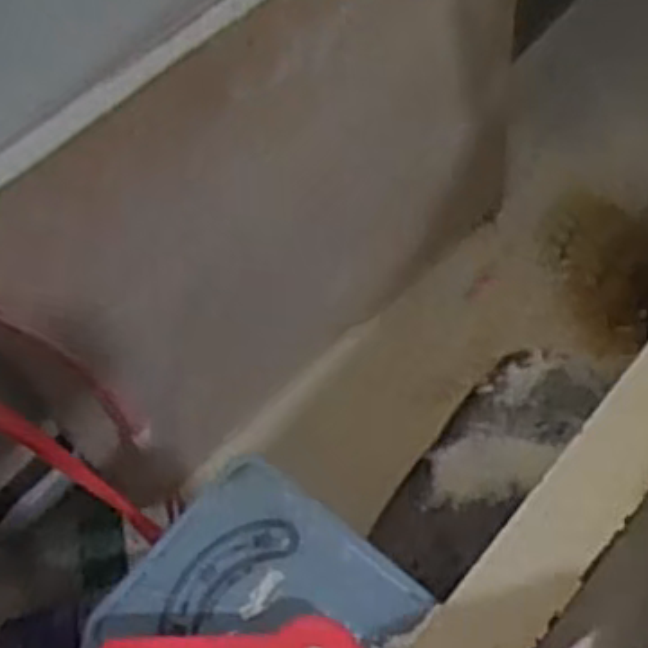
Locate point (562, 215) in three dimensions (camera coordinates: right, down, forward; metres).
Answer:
(0.239, -0.109, 1.074)

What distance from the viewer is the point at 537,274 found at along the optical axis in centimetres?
108.4

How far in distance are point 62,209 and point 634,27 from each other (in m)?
0.822

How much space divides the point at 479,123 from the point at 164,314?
339 millimetres

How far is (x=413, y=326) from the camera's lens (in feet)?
3.397

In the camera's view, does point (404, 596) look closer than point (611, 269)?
Yes

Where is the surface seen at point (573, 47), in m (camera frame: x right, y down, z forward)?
(0.278, -0.308, 1.185)

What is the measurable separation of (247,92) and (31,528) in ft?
1.311

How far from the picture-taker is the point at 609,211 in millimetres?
1062

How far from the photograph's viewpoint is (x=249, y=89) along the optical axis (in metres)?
0.673

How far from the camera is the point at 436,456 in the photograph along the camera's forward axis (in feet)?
2.035

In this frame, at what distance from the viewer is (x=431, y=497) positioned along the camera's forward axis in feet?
1.997

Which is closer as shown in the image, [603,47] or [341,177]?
[341,177]

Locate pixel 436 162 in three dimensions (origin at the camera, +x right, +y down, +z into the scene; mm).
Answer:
(97, -139, 928)

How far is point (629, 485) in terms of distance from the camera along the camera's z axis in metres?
0.402

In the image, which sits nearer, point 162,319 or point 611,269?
point 162,319

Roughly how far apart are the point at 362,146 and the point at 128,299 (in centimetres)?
22.3

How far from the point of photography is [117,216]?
67.8 cm

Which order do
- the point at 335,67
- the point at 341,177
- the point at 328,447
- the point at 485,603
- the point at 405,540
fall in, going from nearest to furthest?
the point at 485,603 < the point at 405,540 < the point at 335,67 < the point at 341,177 < the point at 328,447

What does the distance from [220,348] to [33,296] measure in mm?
198

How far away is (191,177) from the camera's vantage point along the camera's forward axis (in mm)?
700

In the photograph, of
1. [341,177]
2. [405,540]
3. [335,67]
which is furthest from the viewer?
[341,177]

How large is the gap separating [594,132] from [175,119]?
0.669 meters
